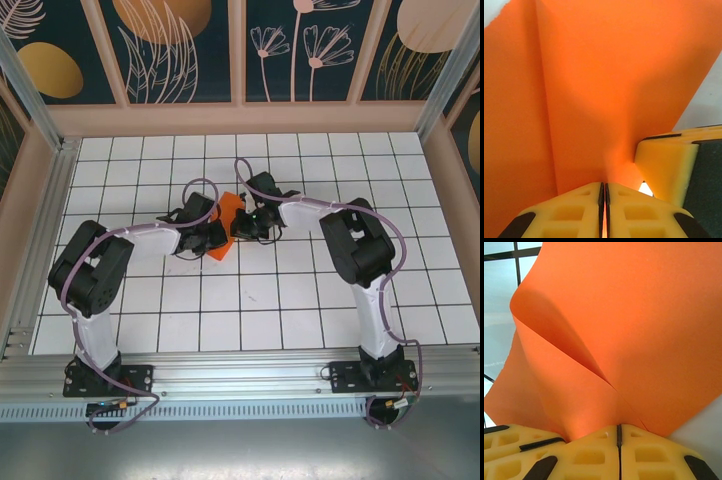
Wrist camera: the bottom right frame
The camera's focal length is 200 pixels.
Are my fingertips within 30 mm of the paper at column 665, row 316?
no
